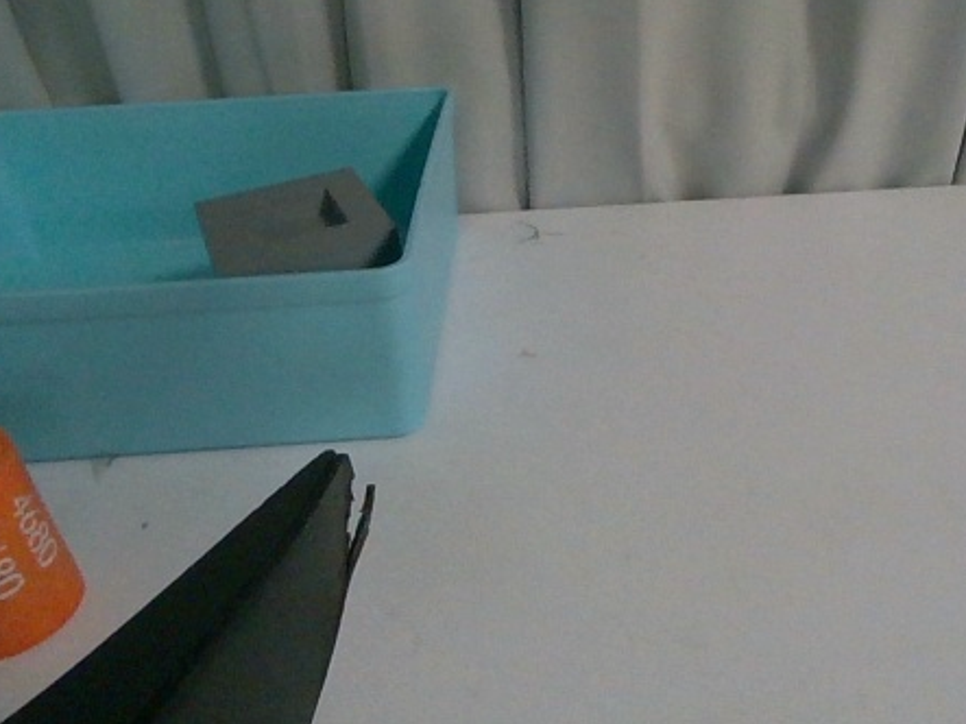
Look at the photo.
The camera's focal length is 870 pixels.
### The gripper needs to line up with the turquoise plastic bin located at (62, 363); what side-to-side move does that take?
Left: 25.1 cm

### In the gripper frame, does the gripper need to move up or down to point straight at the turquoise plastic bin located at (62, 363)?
Down

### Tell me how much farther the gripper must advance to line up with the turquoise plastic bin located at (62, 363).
23.7 cm

